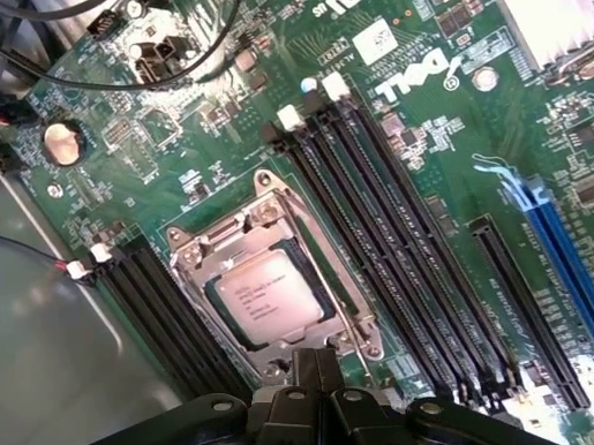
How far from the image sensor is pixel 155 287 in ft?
0.759

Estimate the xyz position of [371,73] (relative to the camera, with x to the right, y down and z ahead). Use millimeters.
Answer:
(29, -57, 177)

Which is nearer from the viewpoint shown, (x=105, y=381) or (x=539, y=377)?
(x=539, y=377)

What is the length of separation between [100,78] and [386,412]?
187mm

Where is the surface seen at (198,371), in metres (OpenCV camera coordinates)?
(-0.054, 0.082, 0.244)

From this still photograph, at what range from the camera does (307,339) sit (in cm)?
21.4

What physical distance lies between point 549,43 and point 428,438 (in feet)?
0.421

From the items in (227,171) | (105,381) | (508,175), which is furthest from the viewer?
(105,381)

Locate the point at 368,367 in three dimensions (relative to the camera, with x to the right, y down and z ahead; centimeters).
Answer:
(3.4, 7.0, 21.7)

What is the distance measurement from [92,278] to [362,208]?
14.2cm

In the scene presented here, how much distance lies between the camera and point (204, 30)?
187mm

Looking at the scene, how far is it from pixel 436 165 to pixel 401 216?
2.4 centimetres

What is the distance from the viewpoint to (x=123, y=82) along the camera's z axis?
8.03 inches

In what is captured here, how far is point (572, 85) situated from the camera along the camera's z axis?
0.531 ft

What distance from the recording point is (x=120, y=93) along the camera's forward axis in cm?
20.6

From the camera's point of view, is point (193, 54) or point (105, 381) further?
point (105, 381)

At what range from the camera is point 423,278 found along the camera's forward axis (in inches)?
7.54

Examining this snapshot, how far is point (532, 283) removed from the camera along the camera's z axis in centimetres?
18.6

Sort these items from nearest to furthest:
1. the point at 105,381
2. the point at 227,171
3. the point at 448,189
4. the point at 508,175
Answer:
the point at 508,175 < the point at 448,189 < the point at 227,171 < the point at 105,381

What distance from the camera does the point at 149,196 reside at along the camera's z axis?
219 millimetres

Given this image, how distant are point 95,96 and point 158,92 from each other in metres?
0.034

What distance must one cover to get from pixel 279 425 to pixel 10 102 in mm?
196

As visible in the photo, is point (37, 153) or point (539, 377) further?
point (37, 153)
